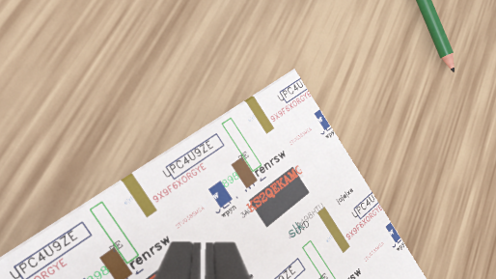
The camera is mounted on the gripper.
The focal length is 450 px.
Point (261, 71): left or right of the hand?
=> right
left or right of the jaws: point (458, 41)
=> right
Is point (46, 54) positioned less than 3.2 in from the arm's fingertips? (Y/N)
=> N
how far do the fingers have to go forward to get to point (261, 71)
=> 12.9 cm
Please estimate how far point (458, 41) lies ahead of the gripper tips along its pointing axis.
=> 18.6 cm
